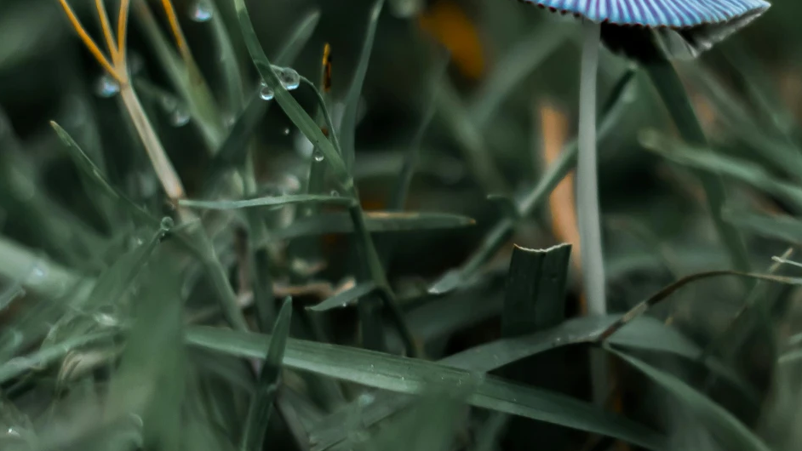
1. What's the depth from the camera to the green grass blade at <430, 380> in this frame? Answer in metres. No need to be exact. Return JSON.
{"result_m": 0.11}
